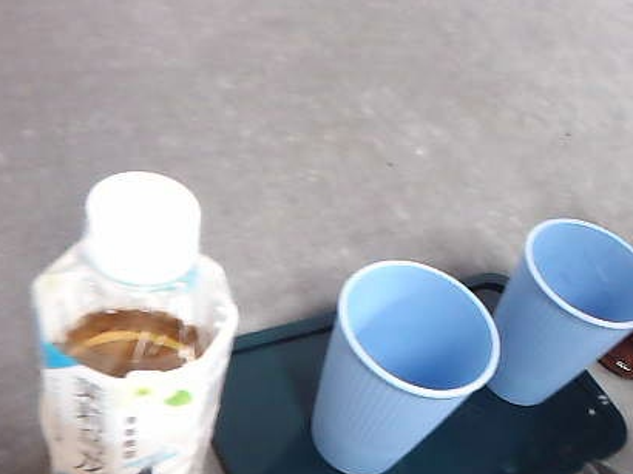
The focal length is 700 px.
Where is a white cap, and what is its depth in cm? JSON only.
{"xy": [142, 216], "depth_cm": 20.7}
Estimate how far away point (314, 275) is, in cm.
49.9
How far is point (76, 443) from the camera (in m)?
0.25
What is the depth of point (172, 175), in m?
0.52
